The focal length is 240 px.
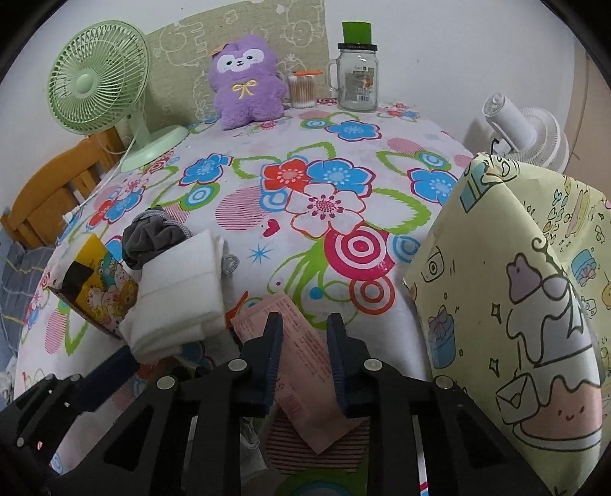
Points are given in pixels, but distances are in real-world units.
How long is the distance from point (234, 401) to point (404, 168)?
10.44 inches

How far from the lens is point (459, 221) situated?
7.5cm

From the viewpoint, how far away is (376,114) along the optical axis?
361 mm

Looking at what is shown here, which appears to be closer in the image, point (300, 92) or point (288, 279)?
point (288, 279)

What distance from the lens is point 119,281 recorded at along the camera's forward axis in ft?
0.449

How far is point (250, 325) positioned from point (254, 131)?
1.098ft

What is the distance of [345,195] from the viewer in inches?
8.24

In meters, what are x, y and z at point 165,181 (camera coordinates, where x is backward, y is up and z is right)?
(-0.280, 0.115, -0.198)

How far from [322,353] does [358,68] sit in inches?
17.37

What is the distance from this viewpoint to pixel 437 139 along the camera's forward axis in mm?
290

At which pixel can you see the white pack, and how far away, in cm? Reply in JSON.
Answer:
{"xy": [180, 294], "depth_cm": 11.9}

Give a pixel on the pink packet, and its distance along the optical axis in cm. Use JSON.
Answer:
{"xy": [302, 366], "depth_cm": 11.2}

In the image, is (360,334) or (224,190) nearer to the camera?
(360,334)

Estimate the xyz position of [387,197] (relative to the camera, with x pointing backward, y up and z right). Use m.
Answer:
(-0.204, 0.060, 0.078)

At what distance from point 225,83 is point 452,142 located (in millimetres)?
403

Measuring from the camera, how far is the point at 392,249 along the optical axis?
0.166 m

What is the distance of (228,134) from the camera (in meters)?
0.357

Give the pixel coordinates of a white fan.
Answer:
(523, 130)

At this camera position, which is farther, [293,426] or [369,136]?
[369,136]

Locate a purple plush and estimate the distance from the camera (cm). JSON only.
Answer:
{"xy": [246, 82], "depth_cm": 31.8}

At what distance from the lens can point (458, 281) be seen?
3.11 inches

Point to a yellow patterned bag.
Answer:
[516, 305]
